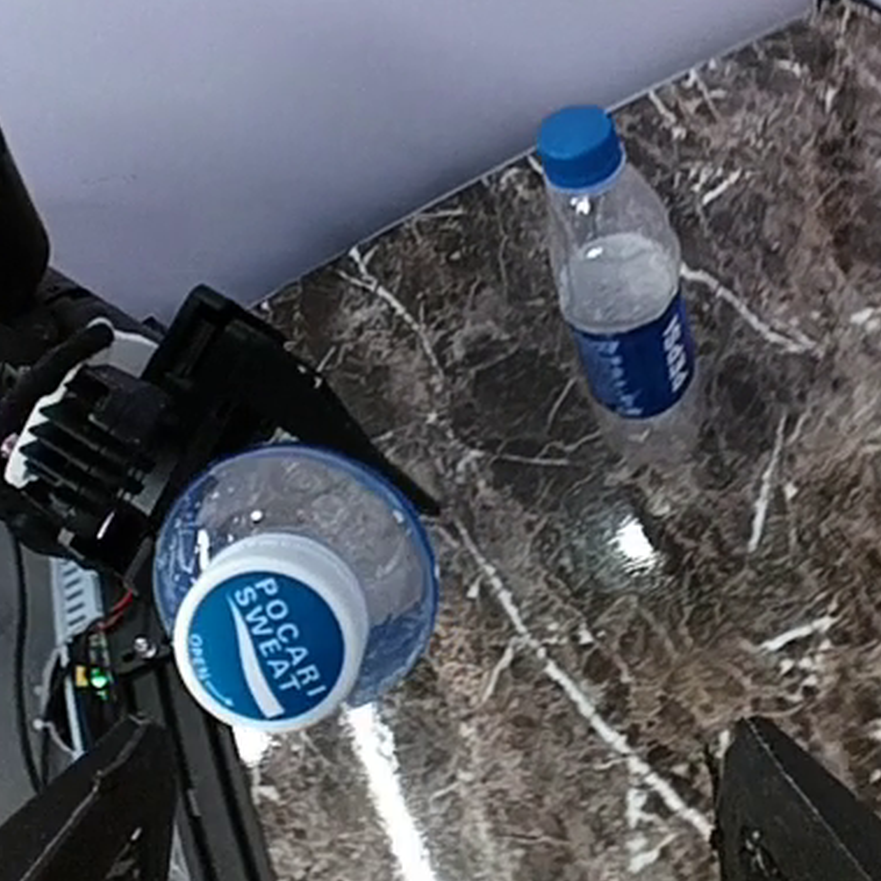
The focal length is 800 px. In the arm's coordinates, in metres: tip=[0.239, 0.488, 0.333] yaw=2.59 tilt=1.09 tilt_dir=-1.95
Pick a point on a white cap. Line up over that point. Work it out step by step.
White cap: at (273, 621)
Going straight down, the gripper lands at: (655, 822)
Gap right in the image ≈ -0.028 m
Gap up in the image ≈ 0.022 m
Image right, in the arm's axes = (cos(yaw), sin(yaw)) = (cos(2.59), sin(2.59)) = (-0.852, 0.524)
Image up, in the arm's axes = (-sin(yaw), cos(yaw)) = (-0.524, -0.852)
Move = gap right * image right + gap up * image up = -0.028 * (-0.852, 0.524) + 0.022 * (-0.524, -0.852) = (0.012, -0.033) m
Goal = tip + move = (0.239, 0.488) + (0.012, -0.033) = (0.251, 0.455) m
Length of the move = sqrt(0.012^2 + (-0.033)^2) = 0.035 m
Lined up before moving (within 0.02 m)? 0.035 >= 0.02, so no
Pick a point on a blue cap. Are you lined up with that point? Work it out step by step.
Blue cap: at (577, 149)
Going straight down, the gripper lands at: (655, 822)
Gap right in the image ≈ 0.021 m (measured parallel to the ground, though from here the point appears left of the landing spot)
Gap up in the image ≈ 0.208 m
Image right, in the arm's axes = (cos(yaw), sin(yaw)) = (cos(2.59), sin(2.59)) = (-0.852, 0.524)
Image up, in the arm's axes = (-sin(yaw), cos(yaw)) = (-0.524, -0.852)
Move = gap right * image right + gap up * image up = 0.021 * (-0.852, 0.524) + 0.208 * (-0.524, -0.852) = (-0.127, -0.166) m
Goal = tip + move = (0.239, 0.488) + (-0.127, -0.166) = (0.112, 0.322) m
Length of the move = sqrt((-0.127)^2 + (-0.166)^2) = 0.209 m
Lined up (within 0.02 m)? 0.209 >= 0.02, so no
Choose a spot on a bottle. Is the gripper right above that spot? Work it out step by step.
Bottle: at (614, 245)
Going straight down, the gripper lands at: (655, 822)
Gap right in the image ≈ 0.026 m (measured parallel to the ground, though from here the point appears left of the landing spot)
Gap up in the image ≈ 0.199 m
Image right, in the arm's axes = (cos(yaw), sin(yaw)) = (cos(2.59), sin(2.59)) = (-0.852, 0.524)
Image up, in the arm's axes = (-sin(yaw), cos(yaw)) = (-0.524, -0.852)
Move = gap right * image right + gap up * image up = 0.026 * (-0.852, 0.524) + 0.199 * (-0.524, -0.852) = (-0.126, -0.156) m
Goal = tip + move = (0.239, 0.488) + (-0.126, -0.156) = (0.113, 0.332) m
Length of the move = sqrt((-0.126)^2 + (-0.156)^2) = 0.201 m
Lined up (within 0.02 m)? 0.201 >= 0.02, so no
